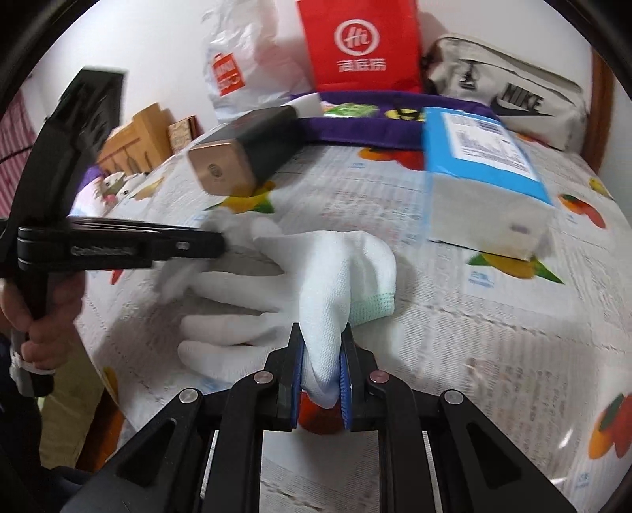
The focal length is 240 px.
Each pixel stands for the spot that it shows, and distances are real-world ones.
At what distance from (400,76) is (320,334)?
1.612 ft

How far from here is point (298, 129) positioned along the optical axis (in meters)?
0.269

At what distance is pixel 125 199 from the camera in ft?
1.092

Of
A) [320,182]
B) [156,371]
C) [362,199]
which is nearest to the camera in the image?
[156,371]

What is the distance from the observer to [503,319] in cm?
11.2

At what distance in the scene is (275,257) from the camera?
0.148m

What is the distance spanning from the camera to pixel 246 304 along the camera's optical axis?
0.135 metres

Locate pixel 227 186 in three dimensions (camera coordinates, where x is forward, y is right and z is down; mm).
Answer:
(237, -101, -88)

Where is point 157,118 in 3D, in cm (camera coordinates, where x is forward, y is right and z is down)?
(67.8, -66.4, -60.9)

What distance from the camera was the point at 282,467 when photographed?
8.6 cm

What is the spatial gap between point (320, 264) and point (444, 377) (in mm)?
85

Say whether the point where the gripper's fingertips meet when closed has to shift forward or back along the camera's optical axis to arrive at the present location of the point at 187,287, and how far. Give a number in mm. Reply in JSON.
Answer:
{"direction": "forward", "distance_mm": 25}

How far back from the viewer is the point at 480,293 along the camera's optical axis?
12.6 centimetres

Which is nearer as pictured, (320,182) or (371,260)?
(371,260)

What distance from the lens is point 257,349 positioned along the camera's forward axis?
0.380 feet

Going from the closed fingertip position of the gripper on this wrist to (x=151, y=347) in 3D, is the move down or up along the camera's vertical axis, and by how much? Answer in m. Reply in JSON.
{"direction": "down", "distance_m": 0.019}

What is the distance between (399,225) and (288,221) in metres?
0.088

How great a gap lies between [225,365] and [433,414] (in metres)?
0.102

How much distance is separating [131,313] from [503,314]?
27.2 cm

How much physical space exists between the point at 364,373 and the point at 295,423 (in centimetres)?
3.0

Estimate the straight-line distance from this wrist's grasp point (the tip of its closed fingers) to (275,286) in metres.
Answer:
0.038

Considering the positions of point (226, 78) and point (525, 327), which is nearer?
point (525, 327)

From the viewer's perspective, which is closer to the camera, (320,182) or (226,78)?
(320,182)

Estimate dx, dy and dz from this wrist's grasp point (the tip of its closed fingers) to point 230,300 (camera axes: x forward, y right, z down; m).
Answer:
(0.011, -0.056, -0.017)

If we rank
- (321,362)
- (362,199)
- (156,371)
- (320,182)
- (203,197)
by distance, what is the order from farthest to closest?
(203,197), (320,182), (362,199), (156,371), (321,362)

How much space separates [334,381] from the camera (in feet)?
0.315

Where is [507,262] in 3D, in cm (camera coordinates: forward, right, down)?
(13.6, 13.2, -0.5)
